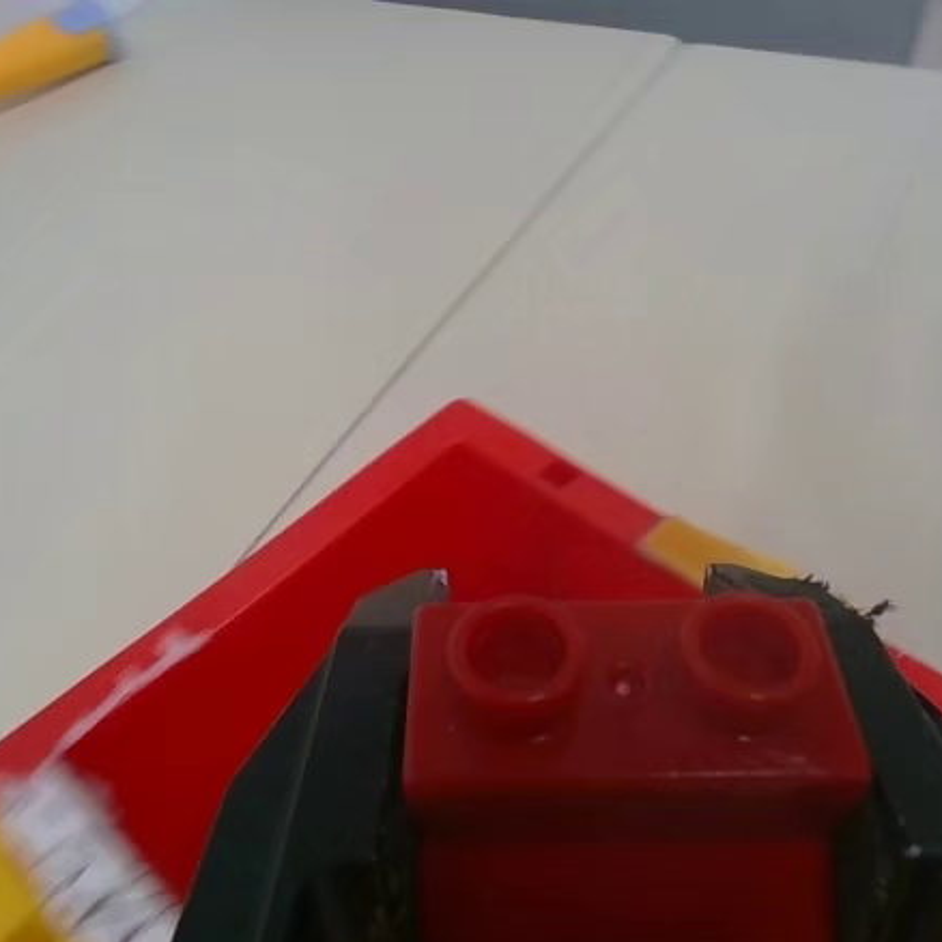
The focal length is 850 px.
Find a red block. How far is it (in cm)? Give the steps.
Pixel: (635, 775)
Edge pixels: (414, 814), (846, 814)
Span in the image = 846 - 414 = 432 px
Real span ≈ 3.2 cm
Depth = focal length * real span / span in the image = 850 * 3.2 / 432 = 6.3 cm
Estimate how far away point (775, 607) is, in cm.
6.8
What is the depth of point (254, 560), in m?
0.15
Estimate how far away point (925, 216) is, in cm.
36.7
